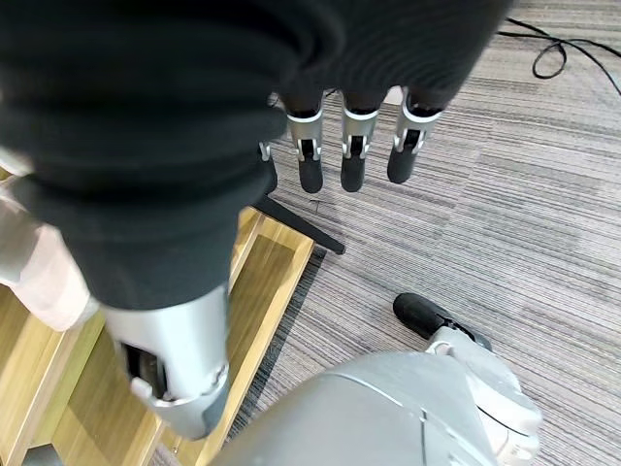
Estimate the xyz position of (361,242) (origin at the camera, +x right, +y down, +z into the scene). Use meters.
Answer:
(0.141, -0.014, 0.650)

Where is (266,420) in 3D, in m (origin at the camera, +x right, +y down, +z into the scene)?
(-0.011, 0.061, 0.107)

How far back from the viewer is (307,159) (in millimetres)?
148

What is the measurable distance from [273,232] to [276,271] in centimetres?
8.2

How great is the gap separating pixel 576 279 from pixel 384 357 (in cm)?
50.4

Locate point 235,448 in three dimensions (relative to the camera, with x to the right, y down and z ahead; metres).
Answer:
(-0.020, 0.064, 0.096)

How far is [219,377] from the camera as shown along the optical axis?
3.20 inches

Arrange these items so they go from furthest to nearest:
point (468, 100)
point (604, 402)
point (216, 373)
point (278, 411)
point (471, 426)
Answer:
1. point (468, 100)
2. point (604, 402)
3. point (471, 426)
4. point (278, 411)
5. point (216, 373)

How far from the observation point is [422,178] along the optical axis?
0.623 m

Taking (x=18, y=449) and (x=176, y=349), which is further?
(x=18, y=449)

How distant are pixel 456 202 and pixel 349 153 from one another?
514mm

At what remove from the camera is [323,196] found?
28.24 inches

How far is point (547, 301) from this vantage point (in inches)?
19.49

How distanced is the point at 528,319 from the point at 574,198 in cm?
22.2

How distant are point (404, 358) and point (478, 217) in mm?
474

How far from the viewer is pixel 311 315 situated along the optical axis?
661mm

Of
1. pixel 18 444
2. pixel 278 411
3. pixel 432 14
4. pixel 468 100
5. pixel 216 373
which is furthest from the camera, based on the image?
pixel 468 100

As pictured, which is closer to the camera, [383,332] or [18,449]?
[18,449]

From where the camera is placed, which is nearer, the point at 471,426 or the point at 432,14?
the point at 432,14

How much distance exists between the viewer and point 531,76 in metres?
0.572

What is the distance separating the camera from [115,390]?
1.555ft

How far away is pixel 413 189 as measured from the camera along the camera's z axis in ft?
2.055

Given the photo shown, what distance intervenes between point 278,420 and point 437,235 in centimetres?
56.5
